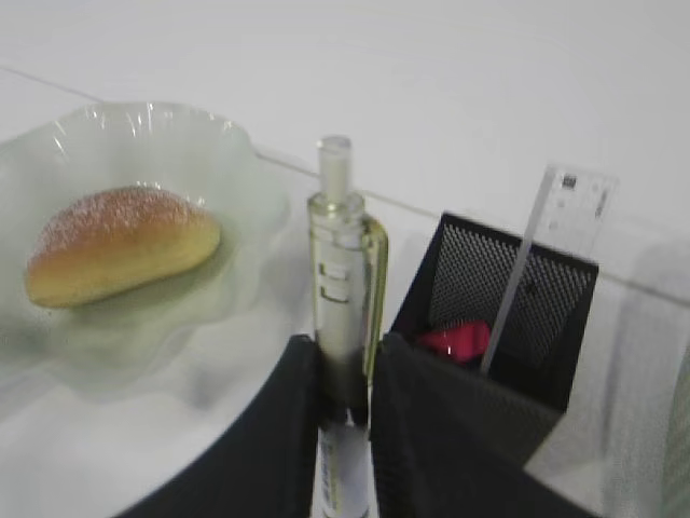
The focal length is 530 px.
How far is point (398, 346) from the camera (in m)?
0.109
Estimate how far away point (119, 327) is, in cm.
33.7
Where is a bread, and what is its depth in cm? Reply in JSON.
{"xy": [125, 237], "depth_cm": 31.2}
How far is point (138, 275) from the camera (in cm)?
32.4
